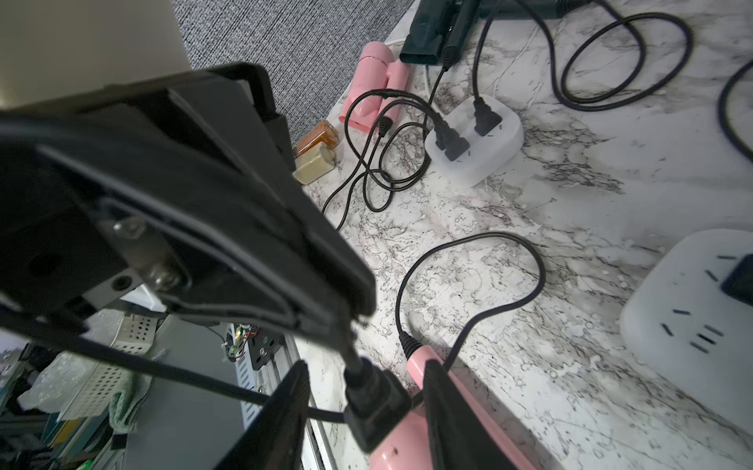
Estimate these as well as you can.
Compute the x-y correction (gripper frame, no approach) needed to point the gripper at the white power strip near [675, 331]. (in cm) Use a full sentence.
The alignment correction needed for the white power strip near [675, 331] in the gripper frame is 19.8 cm to the right and 4.4 cm down.
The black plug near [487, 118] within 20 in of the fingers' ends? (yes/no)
Yes.
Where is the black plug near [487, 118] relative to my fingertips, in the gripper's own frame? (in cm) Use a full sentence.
The hand-frame displacement from the fingertips to the black plug near [487, 118] is 13.6 cm to the right, 5.8 cm up and 26.2 cm forward.
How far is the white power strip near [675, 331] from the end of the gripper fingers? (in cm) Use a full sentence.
Right now, the white power strip near [675, 331] is 21.2 cm from the gripper tips.
